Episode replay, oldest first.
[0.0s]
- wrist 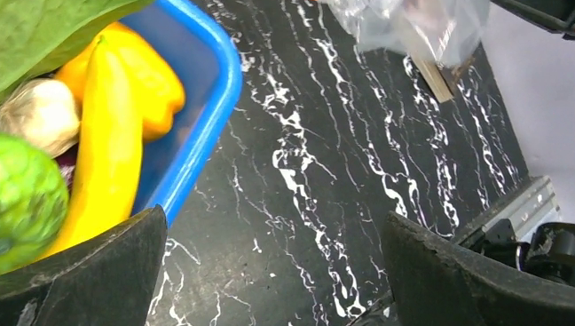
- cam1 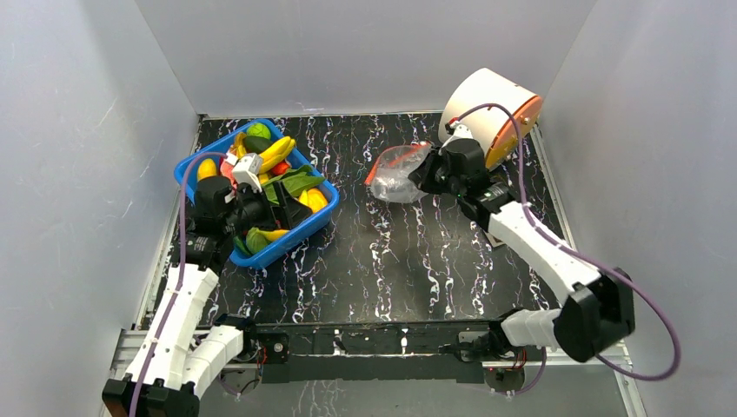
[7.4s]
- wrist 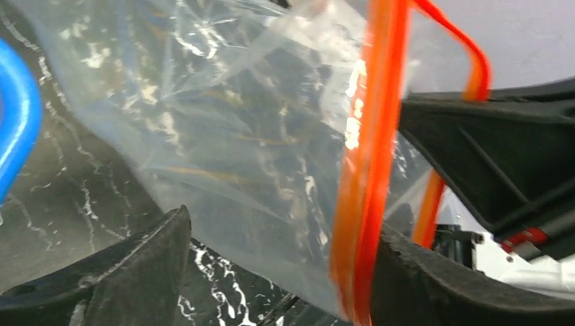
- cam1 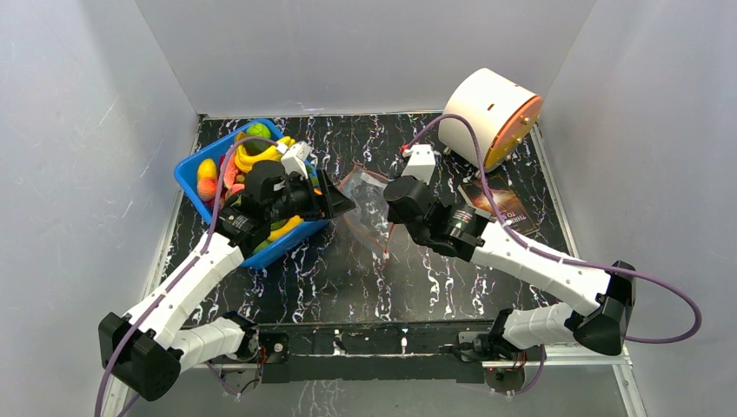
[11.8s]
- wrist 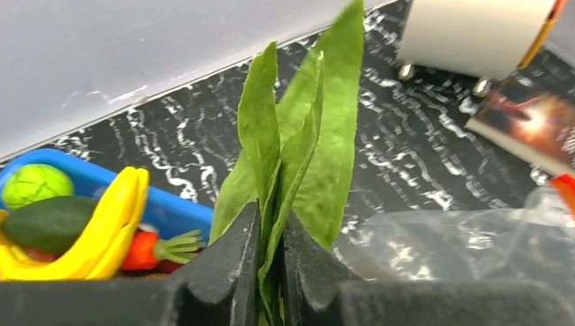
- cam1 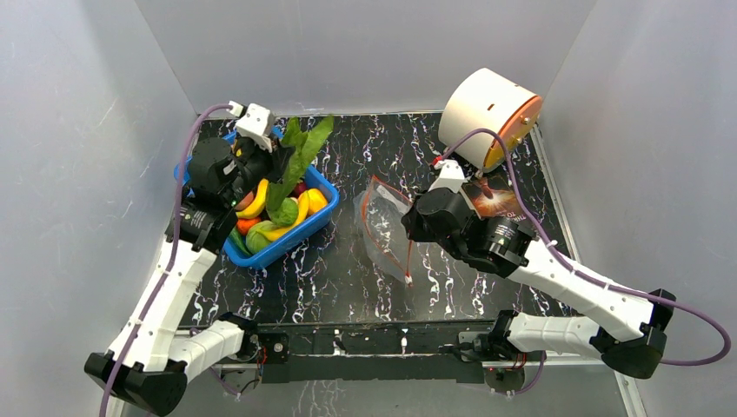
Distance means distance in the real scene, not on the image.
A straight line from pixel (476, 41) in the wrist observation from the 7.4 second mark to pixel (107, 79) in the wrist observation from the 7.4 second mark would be 59.1 centimeters long.
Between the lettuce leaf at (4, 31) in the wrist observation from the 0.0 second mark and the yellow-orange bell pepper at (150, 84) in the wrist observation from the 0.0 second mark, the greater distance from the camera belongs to the yellow-orange bell pepper.
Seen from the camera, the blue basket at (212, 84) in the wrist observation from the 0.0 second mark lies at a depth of 26.5 centimeters.
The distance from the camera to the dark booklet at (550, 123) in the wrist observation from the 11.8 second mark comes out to 60.9 centimeters.
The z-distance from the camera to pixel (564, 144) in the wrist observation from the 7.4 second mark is 16.7 centimeters.
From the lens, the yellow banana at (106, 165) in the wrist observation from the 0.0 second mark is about 21.4 centimeters away.
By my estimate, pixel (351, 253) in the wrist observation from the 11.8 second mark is 50.2 centimeters from the camera.
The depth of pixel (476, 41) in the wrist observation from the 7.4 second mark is 65.6 centimeters.
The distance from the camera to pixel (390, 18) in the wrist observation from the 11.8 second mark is 76.3 centimeters.
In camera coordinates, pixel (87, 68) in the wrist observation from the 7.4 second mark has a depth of 32.5 centimeters.
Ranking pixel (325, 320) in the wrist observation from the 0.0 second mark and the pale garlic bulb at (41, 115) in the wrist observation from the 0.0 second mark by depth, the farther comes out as pixel (325, 320) in the wrist observation from the 0.0 second mark.
